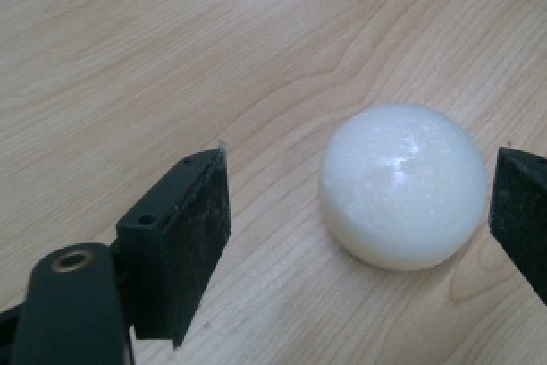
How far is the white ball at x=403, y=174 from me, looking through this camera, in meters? Approximately 0.144 m
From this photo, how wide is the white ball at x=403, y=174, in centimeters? Approximately 6.2 cm
